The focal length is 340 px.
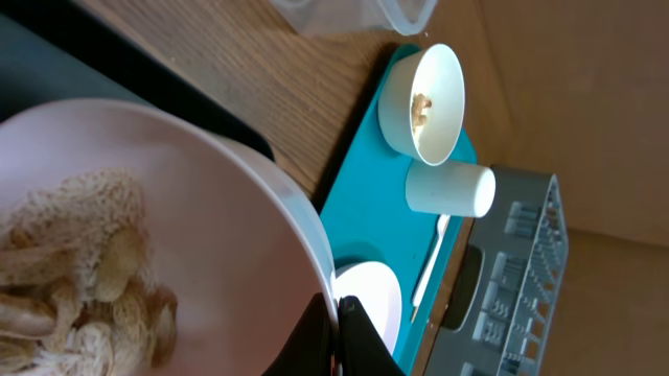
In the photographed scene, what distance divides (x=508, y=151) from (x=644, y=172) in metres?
0.260

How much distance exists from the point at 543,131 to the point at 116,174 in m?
0.767

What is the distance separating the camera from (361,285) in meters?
0.363

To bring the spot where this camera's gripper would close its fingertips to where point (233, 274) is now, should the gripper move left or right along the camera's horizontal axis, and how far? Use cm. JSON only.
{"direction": "left", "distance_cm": 3.5}

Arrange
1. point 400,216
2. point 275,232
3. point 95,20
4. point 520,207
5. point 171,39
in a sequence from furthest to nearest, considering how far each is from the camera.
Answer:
point 520,207, point 400,216, point 171,39, point 95,20, point 275,232

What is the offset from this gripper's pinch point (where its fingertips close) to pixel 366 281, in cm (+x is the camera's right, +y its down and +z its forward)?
(3.4, 6.6, 27.1)

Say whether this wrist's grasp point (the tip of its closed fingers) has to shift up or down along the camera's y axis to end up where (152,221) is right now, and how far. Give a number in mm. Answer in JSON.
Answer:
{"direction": "up", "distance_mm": 22}

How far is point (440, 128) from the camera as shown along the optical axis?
0.389 meters

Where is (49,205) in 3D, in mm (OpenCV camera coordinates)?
(-86, 5, 100)

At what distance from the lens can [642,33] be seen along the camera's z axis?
0.433 m

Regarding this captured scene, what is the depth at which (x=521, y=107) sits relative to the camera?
650 millimetres

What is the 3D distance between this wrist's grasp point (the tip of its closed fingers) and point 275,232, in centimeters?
3.1

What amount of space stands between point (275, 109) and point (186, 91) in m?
0.089

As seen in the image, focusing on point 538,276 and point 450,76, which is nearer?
point 450,76

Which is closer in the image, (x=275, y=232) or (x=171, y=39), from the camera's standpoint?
(x=275, y=232)

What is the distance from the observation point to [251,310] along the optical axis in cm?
12.0

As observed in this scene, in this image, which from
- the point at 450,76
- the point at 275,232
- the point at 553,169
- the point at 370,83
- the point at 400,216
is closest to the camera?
the point at 275,232

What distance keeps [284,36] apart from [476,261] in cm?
50.7

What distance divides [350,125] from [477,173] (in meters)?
0.157

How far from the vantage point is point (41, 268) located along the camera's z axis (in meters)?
0.105

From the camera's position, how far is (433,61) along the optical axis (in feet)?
1.197

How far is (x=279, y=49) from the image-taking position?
250mm

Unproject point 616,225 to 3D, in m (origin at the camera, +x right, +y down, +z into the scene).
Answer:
(0.750, 0.096, 0.899)

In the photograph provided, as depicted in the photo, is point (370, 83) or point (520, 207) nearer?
point (370, 83)

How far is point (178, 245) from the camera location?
119 millimetres

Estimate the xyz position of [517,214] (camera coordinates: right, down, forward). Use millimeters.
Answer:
(318, 45, 592)

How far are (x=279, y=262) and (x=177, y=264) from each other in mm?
39
